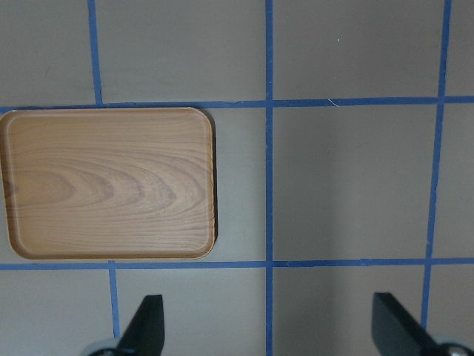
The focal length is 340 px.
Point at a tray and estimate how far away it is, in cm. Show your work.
Position in the image: (104, 183)
Opposite edges: (107, 109), (108, 258)
Size in pixels = √((108 - 107)² + (258 - 109)²) = 149 px
Real size ≈ 22.4 cm
Depth = focal length × real size / size in pixels = 340 × 22.4 / 149 = 51.1 cm
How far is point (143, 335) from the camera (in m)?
0.12
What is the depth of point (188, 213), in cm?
51.4
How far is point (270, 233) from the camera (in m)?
0.52
